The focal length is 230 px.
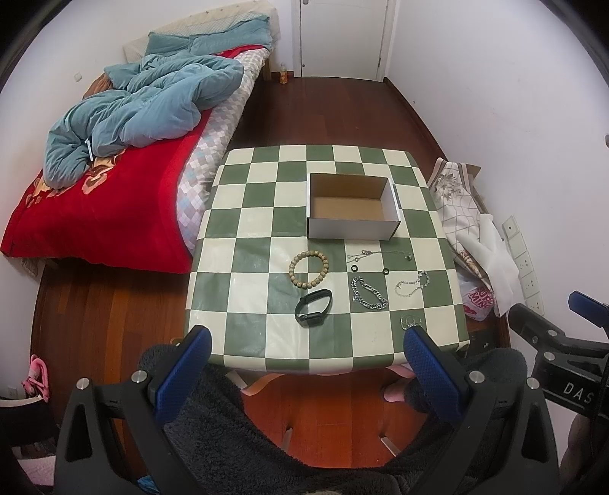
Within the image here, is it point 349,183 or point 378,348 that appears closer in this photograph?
point 378,348

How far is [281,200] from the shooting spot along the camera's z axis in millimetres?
525

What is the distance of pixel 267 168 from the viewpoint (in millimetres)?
576

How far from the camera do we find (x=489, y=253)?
0.64m

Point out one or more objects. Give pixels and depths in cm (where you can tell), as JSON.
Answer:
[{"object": "wooden bead bracelet", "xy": [308, 269]}, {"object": "thin silver chain", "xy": [413, 283]}, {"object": "black fitness band", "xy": [314, 307]}, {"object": "heavy silver chain", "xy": [368, 293]}, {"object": "fine necklace", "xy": [380, 254]}, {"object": "teal duvet", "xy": [152, 103], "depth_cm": 49.0}]

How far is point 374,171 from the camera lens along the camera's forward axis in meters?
0.58

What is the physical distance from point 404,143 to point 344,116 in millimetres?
488

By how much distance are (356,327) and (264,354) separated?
16.9 cm

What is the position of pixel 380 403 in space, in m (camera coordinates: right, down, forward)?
(0.268, 0.529, 0.697)

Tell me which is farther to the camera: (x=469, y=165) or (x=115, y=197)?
(x=469, y=165)

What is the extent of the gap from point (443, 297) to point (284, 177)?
18.21 inches

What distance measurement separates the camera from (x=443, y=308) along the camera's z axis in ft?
1.34

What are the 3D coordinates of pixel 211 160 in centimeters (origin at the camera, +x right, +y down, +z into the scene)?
(-28.6, -29.3, 61.8)

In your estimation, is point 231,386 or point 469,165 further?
point 469,165

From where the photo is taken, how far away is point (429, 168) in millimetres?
1249

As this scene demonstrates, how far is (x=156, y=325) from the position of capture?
808 mm

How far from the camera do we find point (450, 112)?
1023mm

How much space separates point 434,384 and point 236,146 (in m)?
1.52
